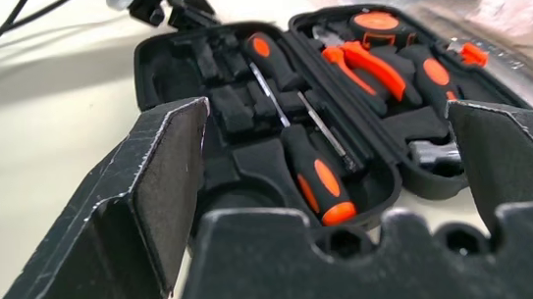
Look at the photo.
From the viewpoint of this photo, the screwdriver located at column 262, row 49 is 353 millimetres away.
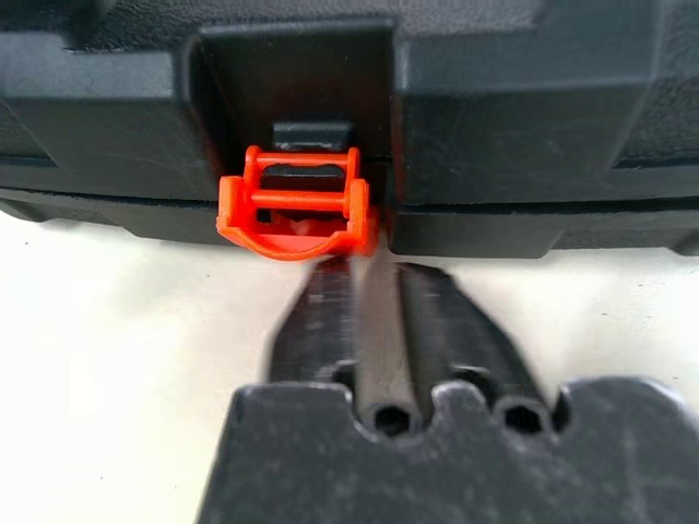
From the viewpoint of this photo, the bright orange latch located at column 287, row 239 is 80 millimetres away.
